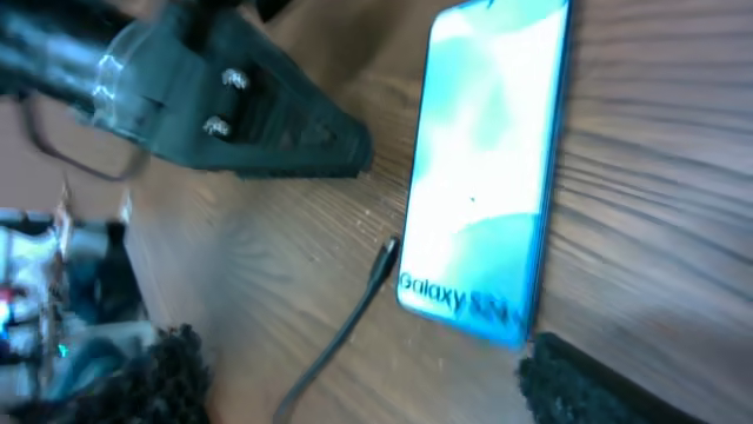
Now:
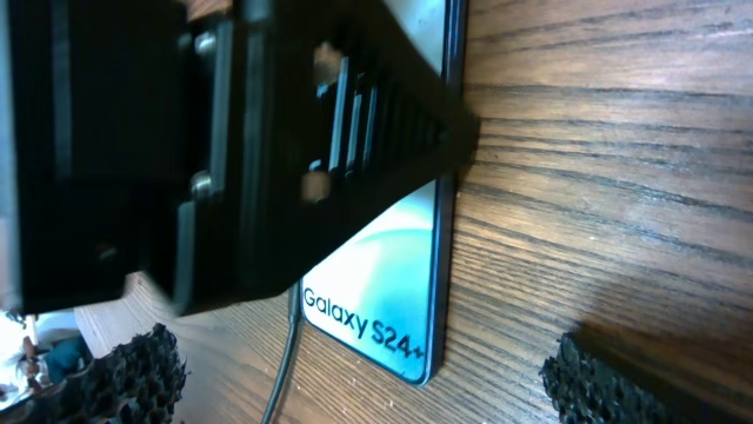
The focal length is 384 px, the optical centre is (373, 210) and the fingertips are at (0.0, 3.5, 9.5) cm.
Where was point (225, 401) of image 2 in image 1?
[274, 339]
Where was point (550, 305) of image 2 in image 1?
[604, 313]
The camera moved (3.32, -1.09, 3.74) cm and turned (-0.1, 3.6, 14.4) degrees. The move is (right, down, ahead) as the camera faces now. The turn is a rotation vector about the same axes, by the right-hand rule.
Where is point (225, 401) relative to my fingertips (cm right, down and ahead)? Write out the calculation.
Match in image 1: (274, 339)
Lens distortion: small
With the camera's turn undone = (274, 339) rotated by (0.1, -3.6, -14.4) degrees = (284, 364)
Disparity in x = 284 − 225 = 59 px
Pixels from centre = 284 − 373 = -89 px
Depth = (focal length × move right − pixels from centre × move ahead) ÷ disparity = (384 × 3.32 − (-89) × 3.74) ÷ 59 = (1274.88 − (-332.86)) ÷ 59 = 1607.74 ÷ 59 = 27.2 cm
Right of the camera ≈ -10.6 cm
Down from the camera ≈ 13.7 cm
From the fingertips = (right, down, depth) − fingertips = (-10.6, 13.7, 27.2) − (0.0, 3.5, 9.5) = (-10.6, 10.2, 17.7) cm
Is that point where the fingertips would close? no
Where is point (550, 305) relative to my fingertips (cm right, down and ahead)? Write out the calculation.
Match in image 1: (604, 313)
Lens distortion: small
With the camera's turn undone = (604, 313) rotated by (0.1, -3.6, -14.4) degrees = (590, 253)
Disparity in y = 253 − 305 = -52 px
Pixels from centre = 253 − 210 = 43 px
Depth = (focal length × move down − pixels from centre × move ahead) ÷ disparity = (384 × (-1.09) − 43 × 3.74) ÷ (-52) = (-418.56 − 160.82) ÷ (-52) = -579.38 ÷ (-52) = 11.1 cm
Right of the camera = (x − centre x) × depth ÷ focal length = (550 − 373) × 11.1 ÷ 384 = 5.1 cm
Down from the camera = (y − centre y) × depth ÷ focal length = (305 − 210) × 11.1 ÷ 384 = 2.7 cm
From the fingertips = (right, down, depth) − fingertips = (5.1, 2.7, 11.1) − (0.0, 3.5, 9.5) = (5.1, -0.8, 1.6) cm
Is that point where the fingertips would close? no
